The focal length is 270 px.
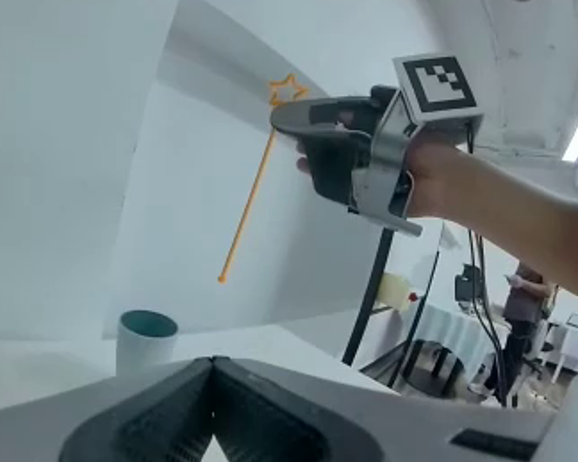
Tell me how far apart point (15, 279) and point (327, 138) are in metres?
0.47

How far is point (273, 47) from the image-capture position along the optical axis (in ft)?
2.00

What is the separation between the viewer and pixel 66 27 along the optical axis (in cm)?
25.1

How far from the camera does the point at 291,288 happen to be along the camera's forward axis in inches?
43.88

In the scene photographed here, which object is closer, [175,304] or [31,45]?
[31,45]

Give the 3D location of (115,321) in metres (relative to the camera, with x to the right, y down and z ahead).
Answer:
(-0.427, 0.239, 0.562)

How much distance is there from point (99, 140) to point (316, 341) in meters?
1.37

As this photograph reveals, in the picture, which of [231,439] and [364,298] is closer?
[231,439]

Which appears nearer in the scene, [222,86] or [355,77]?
[222,86]

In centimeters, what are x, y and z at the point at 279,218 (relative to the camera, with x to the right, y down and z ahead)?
(-3.3, -4.4, 96.7)

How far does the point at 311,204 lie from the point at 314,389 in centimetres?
102.5

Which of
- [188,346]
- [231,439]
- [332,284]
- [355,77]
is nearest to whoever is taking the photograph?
[231,439]

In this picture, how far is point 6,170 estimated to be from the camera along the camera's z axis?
0.762ft

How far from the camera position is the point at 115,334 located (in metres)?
0.56

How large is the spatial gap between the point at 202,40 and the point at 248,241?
0.61 m

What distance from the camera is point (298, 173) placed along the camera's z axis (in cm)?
100.2

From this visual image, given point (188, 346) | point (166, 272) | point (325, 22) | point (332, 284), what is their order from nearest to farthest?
point (188, 346), point (166, 272), point (325, 22), point (332, 284)

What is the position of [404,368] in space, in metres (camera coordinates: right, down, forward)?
(1.238, 1.374, 2.655)

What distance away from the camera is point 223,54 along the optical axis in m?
0.65

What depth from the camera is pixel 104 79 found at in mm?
315

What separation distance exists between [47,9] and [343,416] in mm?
542

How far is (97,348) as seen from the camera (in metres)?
0.35

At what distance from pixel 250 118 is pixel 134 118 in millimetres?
461
